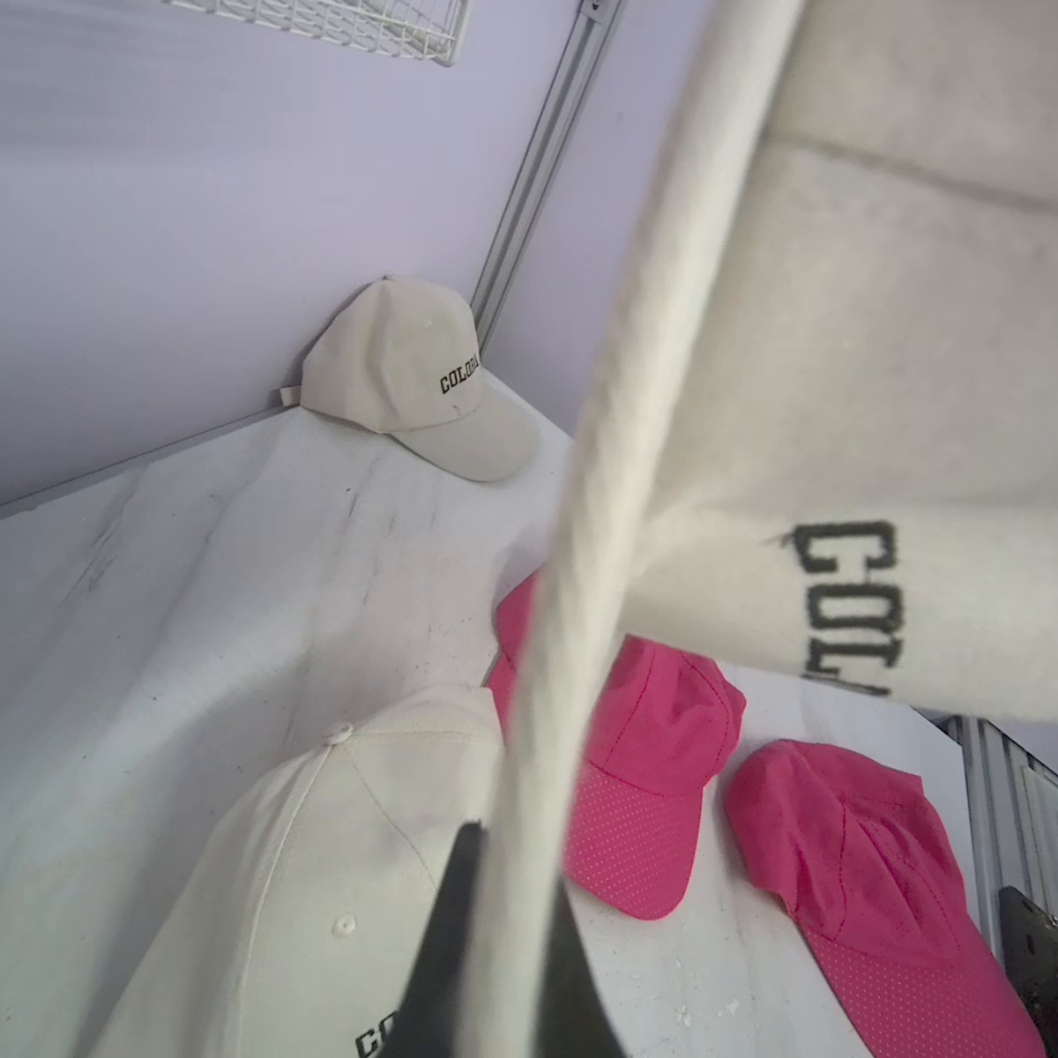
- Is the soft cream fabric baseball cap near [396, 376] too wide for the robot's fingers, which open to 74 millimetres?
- Yes.
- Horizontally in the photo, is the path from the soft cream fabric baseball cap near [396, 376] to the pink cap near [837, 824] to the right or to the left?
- Right.
